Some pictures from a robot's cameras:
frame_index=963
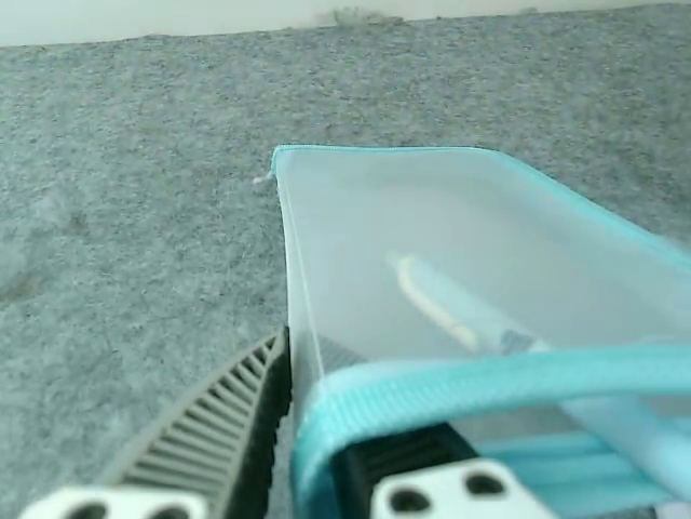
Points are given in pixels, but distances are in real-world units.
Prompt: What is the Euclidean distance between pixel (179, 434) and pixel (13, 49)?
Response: Around 44.3 centimeters

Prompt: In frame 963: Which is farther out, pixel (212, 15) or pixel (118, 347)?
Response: Pixel (212, 15)

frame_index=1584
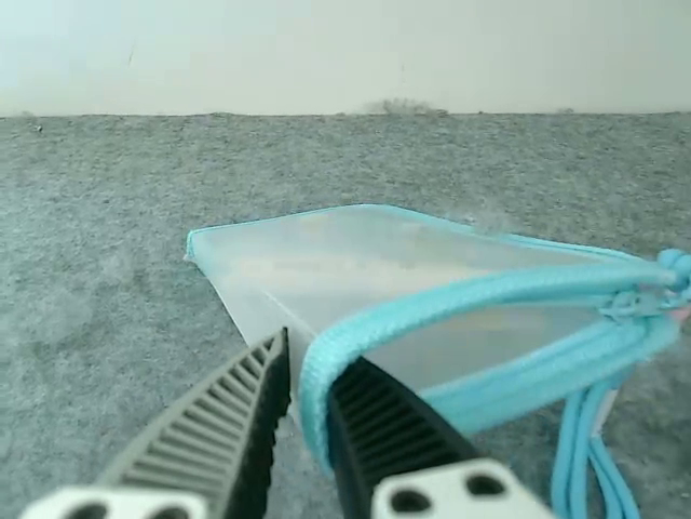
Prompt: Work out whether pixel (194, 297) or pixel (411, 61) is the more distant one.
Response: Pixel (411, 61)

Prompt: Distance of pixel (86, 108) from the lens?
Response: Around 44.6 centimeters

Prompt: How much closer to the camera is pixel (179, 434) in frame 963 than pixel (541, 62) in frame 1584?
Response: 33.8 centimeters

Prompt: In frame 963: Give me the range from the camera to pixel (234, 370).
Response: Around 10.7 centimeters

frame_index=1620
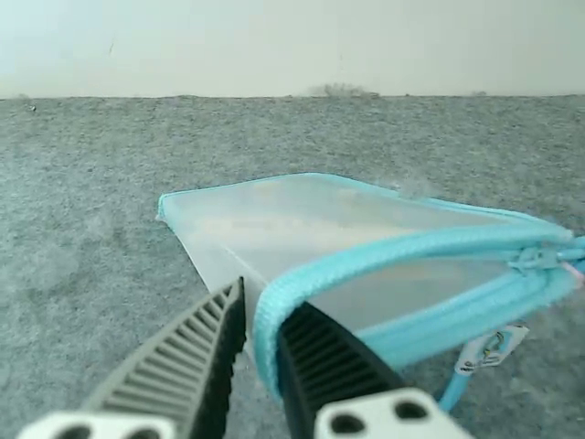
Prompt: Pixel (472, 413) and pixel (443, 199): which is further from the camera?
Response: Pixel (443, 199)

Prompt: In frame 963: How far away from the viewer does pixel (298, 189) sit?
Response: Around 26.3 centimeters

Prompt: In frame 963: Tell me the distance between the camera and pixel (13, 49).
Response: Around 39.7 centimeters

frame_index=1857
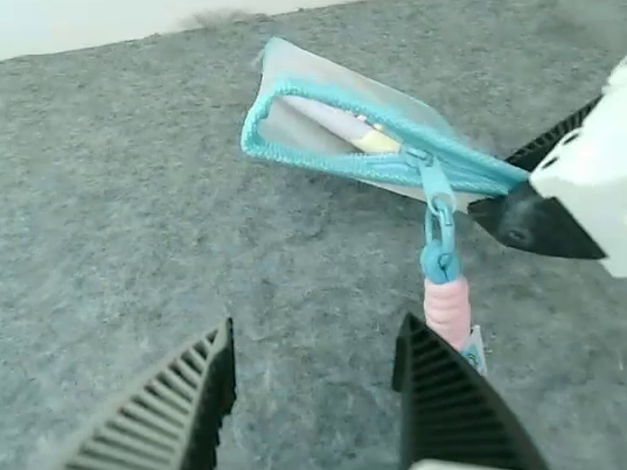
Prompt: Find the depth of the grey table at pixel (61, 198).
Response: Around 32.6 centimeters

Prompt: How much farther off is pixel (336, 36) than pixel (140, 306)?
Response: Around 15.5 centimeters

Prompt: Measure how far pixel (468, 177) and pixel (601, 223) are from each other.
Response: Around 5.1 centimeters

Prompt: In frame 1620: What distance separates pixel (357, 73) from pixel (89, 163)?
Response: Around 27.8 centimeters

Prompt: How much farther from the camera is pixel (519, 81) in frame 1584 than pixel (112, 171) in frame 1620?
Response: 8.8 centimeters

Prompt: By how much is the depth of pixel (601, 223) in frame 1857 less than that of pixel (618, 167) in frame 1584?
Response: 23.8 centimeters

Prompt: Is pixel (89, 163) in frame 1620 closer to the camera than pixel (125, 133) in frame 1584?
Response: Yep

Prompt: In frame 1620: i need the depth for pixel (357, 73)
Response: Around 43.6 centimeters

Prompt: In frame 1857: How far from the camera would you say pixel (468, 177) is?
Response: Around 18.5 centimeters

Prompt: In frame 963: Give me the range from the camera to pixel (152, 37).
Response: Around 40.3 centimeters

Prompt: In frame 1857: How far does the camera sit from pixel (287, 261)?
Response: Around 29.0 centimeters

